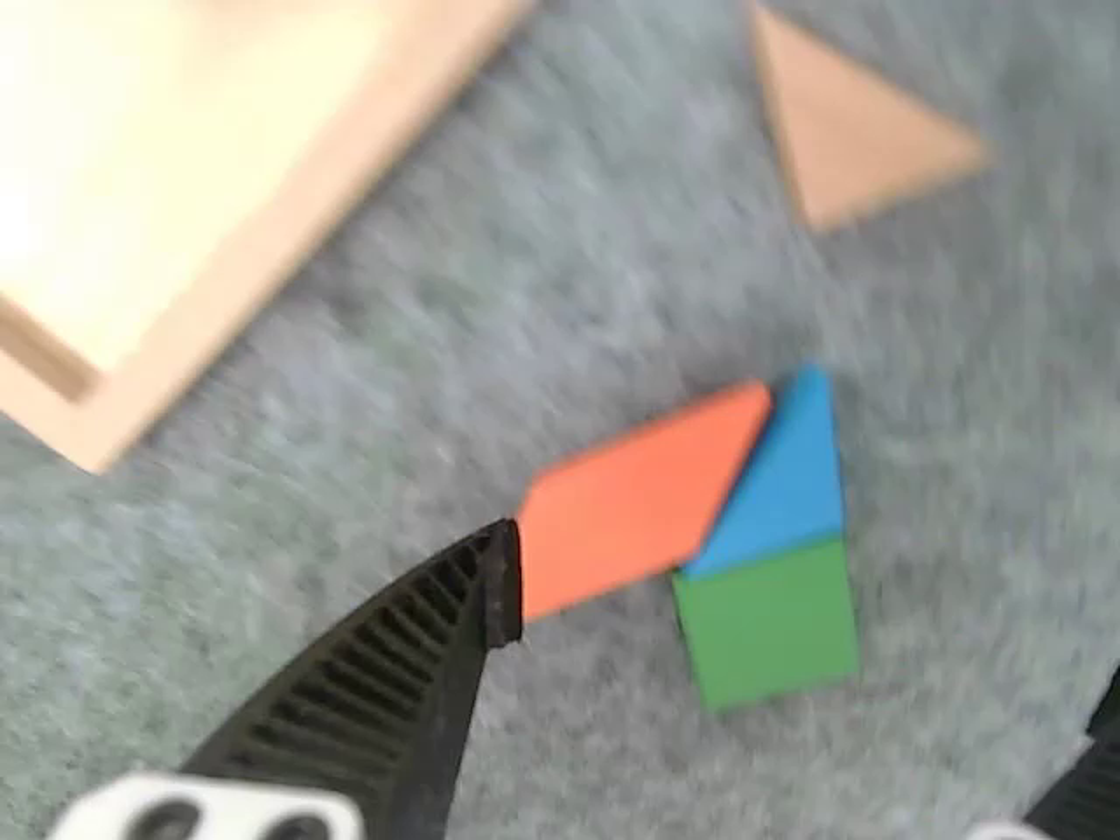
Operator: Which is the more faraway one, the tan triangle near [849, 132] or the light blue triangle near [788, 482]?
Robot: light blue triangle
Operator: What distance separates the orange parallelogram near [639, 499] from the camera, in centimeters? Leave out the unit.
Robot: 15.5
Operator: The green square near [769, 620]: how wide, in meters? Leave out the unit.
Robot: 0.035
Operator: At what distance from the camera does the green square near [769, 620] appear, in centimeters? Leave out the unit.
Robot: 16.6
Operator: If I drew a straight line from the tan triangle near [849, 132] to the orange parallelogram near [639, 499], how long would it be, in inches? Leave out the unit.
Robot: 3.0
